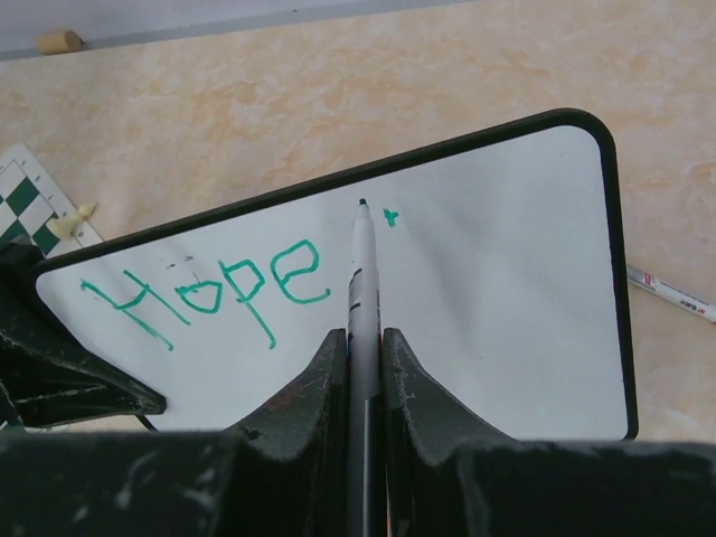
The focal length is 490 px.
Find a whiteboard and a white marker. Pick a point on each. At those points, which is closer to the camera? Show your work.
Whiteboard: pixel (201, 302), depth ≈ 26.0 cm
White marker: pixel (363, 310), depth ≈ 14.0 cm
Compare the depths: 14.0 < 26.0
Closer to the camera: white marker
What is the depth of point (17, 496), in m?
0.031
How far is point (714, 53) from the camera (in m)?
0.365
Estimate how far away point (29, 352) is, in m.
0.264
